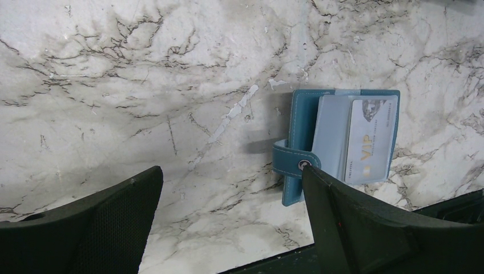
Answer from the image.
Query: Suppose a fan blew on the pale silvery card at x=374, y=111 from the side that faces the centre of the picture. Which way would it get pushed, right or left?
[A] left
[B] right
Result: B
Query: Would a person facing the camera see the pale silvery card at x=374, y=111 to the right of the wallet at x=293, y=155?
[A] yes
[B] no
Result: B
